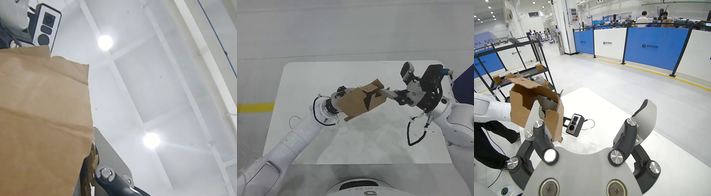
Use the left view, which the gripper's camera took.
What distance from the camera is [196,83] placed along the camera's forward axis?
4.70 m

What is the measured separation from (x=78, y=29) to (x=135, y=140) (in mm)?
4054

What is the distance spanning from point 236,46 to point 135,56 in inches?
91.04

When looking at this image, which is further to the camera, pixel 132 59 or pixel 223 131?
pixel 132 59

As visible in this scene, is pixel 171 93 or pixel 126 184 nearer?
pixel 126 184

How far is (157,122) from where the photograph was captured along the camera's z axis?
16.034 ft

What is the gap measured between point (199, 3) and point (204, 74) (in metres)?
1.56

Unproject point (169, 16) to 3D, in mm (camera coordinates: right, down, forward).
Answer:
(1271, -2050, 4953)

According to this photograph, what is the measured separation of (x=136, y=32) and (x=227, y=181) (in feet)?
14.96

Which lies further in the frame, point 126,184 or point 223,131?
point 223,131

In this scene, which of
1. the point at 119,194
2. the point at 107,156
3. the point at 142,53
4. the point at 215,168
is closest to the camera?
the point at 119,194

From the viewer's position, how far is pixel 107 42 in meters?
5.61

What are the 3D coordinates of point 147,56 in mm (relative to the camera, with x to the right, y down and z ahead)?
(778, -1118, 5130)

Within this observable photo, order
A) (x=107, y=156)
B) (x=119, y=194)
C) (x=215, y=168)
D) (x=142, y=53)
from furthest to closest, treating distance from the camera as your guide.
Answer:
(x=142, y=53) > (x=215, y=168) > (x=107, y=156) > (x=119, y=194)

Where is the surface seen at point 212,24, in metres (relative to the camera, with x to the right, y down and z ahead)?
(2.077, -1.629, 4.409)

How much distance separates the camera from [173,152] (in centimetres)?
467.4

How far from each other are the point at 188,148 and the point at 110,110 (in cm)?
239.9

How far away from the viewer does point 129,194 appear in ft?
0.24

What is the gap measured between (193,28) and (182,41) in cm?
40.7

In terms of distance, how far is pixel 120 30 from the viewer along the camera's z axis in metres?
5.50

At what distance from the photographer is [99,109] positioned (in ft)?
17.73

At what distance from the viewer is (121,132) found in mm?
5141

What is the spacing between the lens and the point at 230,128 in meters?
4.28
